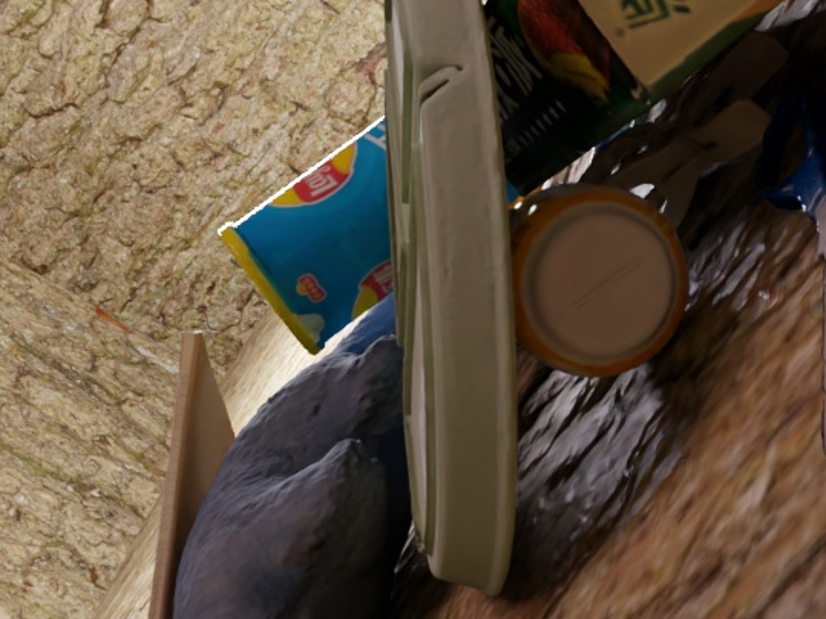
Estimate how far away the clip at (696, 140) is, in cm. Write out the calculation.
Opposite edges: (582, 184), (772, 37)
True size ≈ 8.9 cm
Size in pixels = √((772 − 582)² + (184 − 37)²) = 240 px
Focal length ≈ 1410 px
Depth = focal length × true size ÷ size in pixels = 1410 × 8.9 ÷ 240 = 52.3 cm
